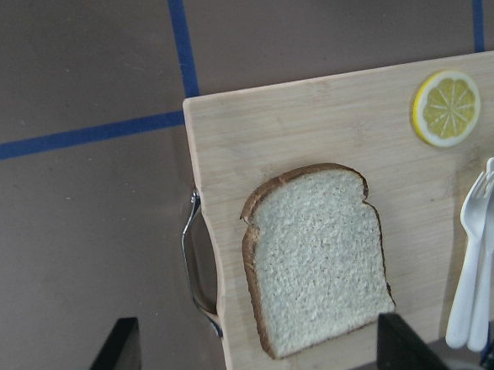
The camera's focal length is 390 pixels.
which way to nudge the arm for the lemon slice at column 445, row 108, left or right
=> Right
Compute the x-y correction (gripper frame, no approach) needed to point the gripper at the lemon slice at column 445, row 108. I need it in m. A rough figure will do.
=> Right: 0.15 metres, up: 0.10 metres
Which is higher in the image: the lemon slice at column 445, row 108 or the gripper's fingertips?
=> The lemon slice at column 445, row 108
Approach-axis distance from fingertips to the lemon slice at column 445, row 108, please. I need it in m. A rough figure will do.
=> 0.15 metres
